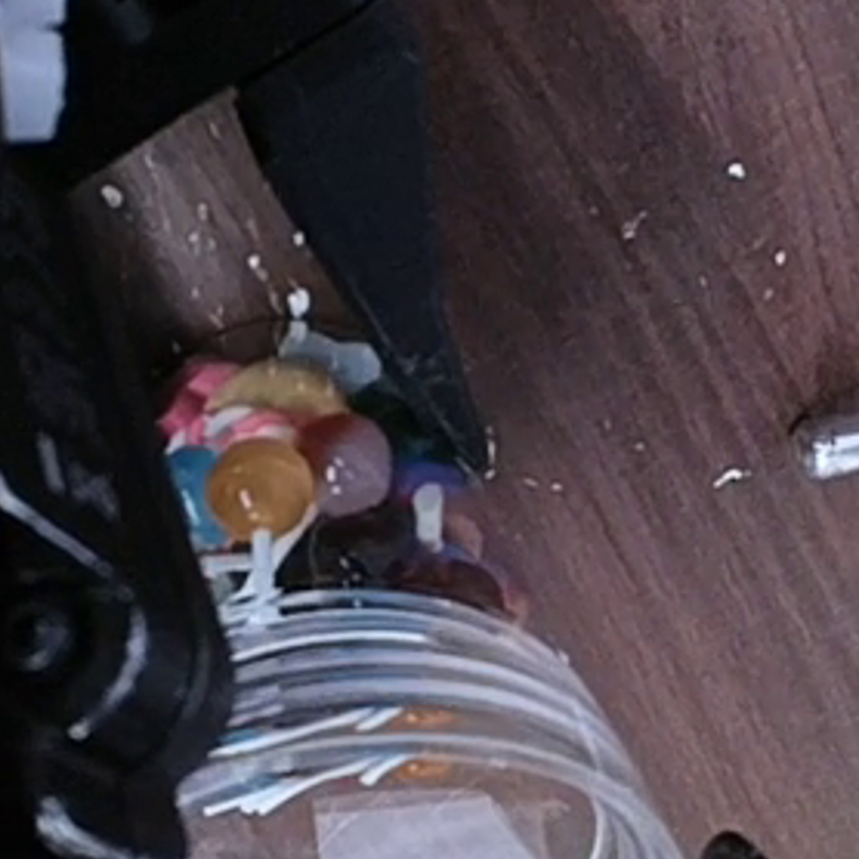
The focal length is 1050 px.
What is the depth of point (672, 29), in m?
0.189
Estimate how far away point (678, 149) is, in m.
0.196
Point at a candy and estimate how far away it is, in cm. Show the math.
Pixel: (270, 486)
Edge pixels: (208, 499), (314, 477)
Apparent size = sqrt((314 - 208)^2 + (499 - 477)^2) = 108 px
Actual size: about 1.5 cm
Depth = focal length * actual size / apparent size = 1050 * 1.5 / 108 = 14.6 cm
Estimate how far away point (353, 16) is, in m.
0.108
